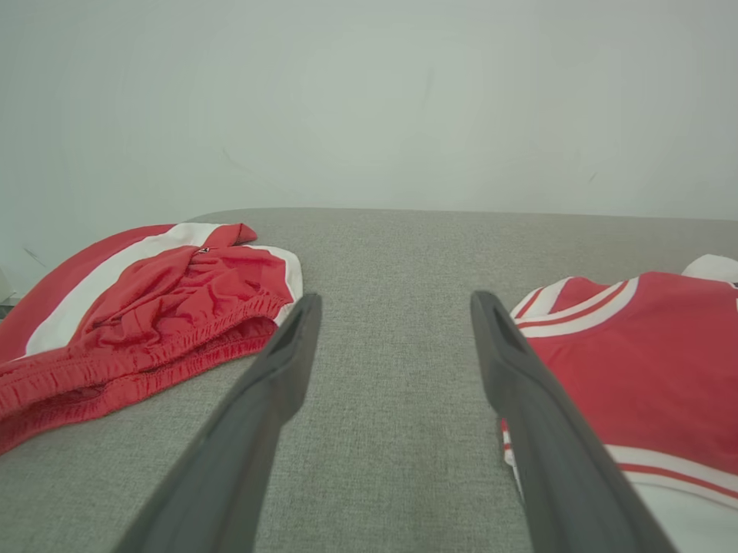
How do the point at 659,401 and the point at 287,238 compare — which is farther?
the point at 287,238

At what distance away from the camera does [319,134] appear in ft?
1.915

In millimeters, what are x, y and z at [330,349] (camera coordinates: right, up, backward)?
(-25, -48, -245)

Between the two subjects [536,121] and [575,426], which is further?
[536,121]

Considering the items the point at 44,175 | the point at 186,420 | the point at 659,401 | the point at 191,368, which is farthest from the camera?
the point at 44,175

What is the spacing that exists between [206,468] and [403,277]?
0.255 metres

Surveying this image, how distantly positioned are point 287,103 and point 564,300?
49.7 centimetres

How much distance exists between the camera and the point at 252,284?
0.290 m

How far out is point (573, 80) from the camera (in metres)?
0.509

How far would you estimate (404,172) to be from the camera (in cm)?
59.7

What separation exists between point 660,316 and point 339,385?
201 mm

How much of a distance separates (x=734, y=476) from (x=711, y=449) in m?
0.014

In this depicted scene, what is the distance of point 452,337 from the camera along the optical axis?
0.246 m

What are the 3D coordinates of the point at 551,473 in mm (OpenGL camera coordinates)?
(32, -34, -60)

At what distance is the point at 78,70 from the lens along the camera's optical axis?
575 mm

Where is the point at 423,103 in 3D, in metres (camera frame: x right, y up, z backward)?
(0.081, 0.254, -0.548)

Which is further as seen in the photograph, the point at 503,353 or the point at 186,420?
the point at 186,420

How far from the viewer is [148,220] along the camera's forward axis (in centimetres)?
68.4

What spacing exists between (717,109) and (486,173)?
343mm

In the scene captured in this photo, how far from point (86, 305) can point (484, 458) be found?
0.292 meters

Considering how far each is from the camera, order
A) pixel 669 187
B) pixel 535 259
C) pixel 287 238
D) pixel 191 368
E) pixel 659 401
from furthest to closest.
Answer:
pixel 669 187, pixel 287 238, pixel 535 259, pixel 191 368, pixel 659 401

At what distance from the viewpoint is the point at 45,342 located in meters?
0.256

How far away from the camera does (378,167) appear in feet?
1.962
